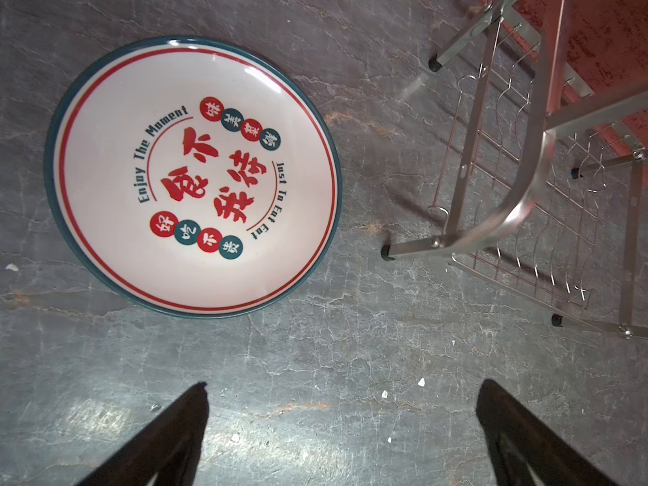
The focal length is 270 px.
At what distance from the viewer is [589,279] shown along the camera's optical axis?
1.387 ft

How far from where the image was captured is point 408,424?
0.29 metres

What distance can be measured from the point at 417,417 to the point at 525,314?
21.0cm

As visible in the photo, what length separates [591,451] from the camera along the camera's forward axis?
0.40 meters

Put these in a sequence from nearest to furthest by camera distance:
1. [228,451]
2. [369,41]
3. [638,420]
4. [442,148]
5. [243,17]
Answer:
[228,451] < [243,17] < [369,41] < [442,148] < [638,420]

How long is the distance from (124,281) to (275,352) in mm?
123

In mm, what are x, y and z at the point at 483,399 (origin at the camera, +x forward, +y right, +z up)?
(89, 54, -49)

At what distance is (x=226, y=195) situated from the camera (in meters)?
0.23

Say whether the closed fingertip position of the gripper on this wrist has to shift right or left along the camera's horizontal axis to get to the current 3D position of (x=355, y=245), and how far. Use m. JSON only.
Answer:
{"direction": "right", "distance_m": 0.026}

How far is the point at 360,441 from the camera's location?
0.27m

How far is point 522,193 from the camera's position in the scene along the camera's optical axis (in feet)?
0.52

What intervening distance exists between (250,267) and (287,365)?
0.295 feet

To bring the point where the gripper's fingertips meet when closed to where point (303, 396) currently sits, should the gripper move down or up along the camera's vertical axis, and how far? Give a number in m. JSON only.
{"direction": "down", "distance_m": 0.081}

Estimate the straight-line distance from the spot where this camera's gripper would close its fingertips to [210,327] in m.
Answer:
0.16

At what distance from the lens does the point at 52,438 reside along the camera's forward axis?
19.3cm

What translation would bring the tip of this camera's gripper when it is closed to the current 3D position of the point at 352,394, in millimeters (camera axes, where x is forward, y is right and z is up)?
(172, 21, -89)

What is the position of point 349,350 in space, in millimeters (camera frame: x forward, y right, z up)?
(268, 26, -99)

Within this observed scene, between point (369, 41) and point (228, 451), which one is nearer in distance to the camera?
point (228, 451)

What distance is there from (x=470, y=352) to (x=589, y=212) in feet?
1.13

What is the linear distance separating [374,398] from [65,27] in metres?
0.38

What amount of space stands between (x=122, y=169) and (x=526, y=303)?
0.47m

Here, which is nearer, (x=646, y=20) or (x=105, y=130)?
(x=105, y=130)

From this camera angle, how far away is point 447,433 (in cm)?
30.4

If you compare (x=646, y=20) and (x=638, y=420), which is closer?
(x=646, y=20)

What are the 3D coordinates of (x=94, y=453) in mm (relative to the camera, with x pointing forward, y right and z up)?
(200, -156, -135)

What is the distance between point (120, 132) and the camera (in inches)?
7.92

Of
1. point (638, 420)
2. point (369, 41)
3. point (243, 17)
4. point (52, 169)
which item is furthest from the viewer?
point (638, 420)
